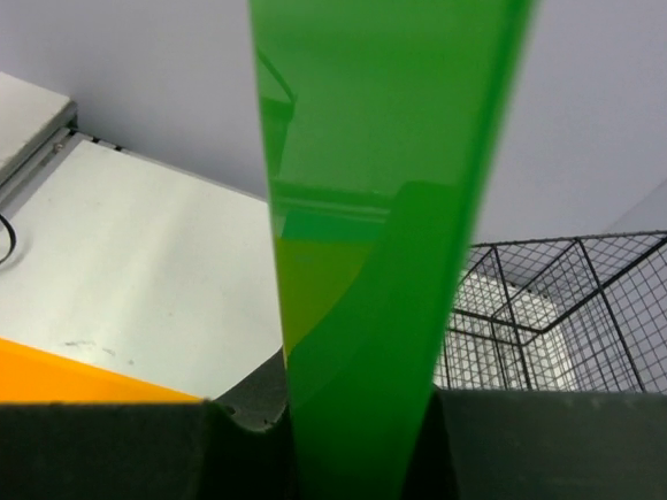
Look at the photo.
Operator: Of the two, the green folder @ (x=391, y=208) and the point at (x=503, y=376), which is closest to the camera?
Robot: The green folder @ (x=391, y=208)
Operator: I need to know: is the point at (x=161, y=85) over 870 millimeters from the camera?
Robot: No
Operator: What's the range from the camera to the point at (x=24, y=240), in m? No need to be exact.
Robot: 0.45 meters
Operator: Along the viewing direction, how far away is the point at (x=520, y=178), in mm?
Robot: 584 millimeters
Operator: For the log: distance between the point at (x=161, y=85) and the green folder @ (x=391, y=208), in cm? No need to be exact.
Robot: 58 centimeters
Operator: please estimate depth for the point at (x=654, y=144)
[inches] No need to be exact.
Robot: 21 inches
